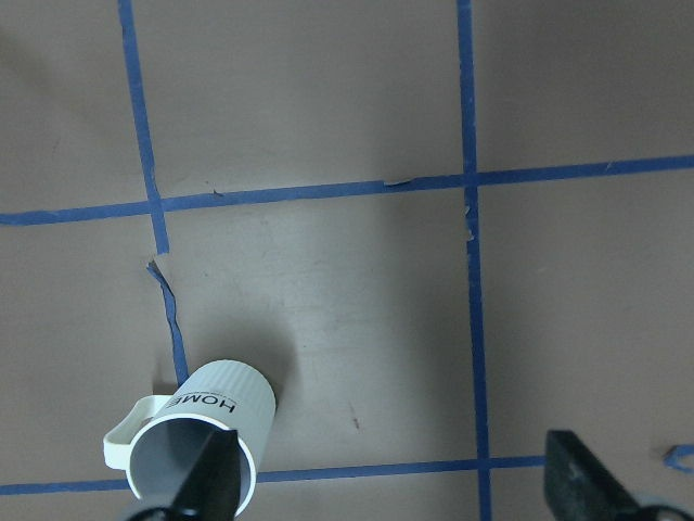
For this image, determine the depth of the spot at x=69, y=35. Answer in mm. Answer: 363 mm
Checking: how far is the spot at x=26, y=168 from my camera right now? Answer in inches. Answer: 15.1 in
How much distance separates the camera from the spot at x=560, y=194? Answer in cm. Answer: 37.5 cm
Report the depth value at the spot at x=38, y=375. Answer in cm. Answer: 41.8 cm
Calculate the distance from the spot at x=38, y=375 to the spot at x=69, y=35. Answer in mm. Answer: 270 mm
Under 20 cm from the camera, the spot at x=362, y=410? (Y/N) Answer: N
